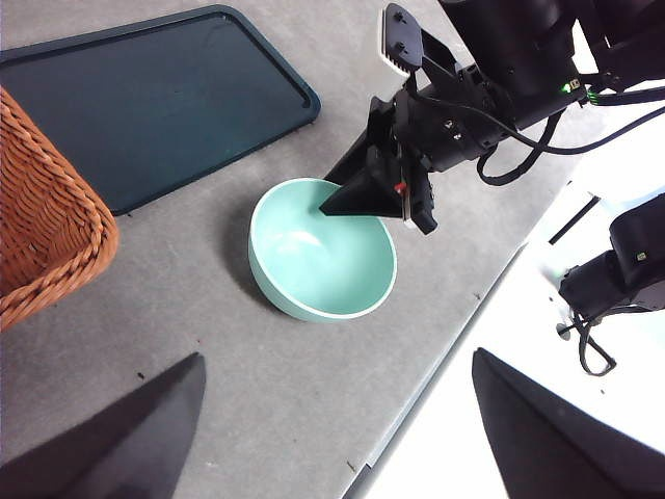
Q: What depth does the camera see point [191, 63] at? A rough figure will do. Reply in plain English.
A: Point [191, 63] lies at roughly 455 mm from the camera.
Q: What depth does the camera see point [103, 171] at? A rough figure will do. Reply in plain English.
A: Point [103, 171] lies at roughly 362 mm from the camera.
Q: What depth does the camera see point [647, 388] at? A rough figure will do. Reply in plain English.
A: Point [647, 388] lies at roughly 530 mm from the camera.
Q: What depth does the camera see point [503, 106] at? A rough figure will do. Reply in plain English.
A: Point [503, 106] lies at roughly 302 mm from the camera.
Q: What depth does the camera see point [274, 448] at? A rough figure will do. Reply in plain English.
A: Point [274, 448] lies at roughly 324 mm from the camera.
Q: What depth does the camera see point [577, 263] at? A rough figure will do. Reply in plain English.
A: Point [577, 263] lies at roughly 583 mm from the camera.
